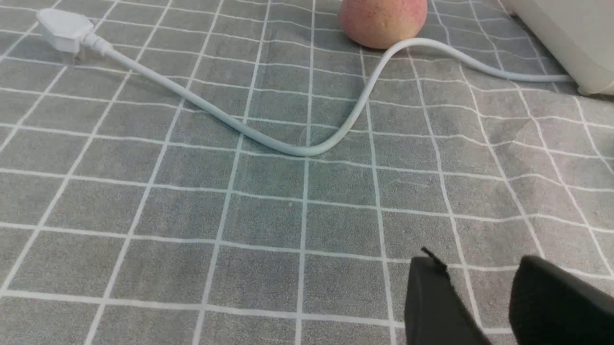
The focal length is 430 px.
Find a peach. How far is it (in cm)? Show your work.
Location: (380, 22)
Edges: (340, 24), (423, 24)
Size in pixels = 423 - 340 = 83 px
Actual size: about 7.6 cm
Depth = focal length * actual size / size in pixels = 430 * 7.6 / 83 = 39.4 cm
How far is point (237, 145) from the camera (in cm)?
29.2
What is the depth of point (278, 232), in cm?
24.9
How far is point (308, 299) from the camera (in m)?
0.223
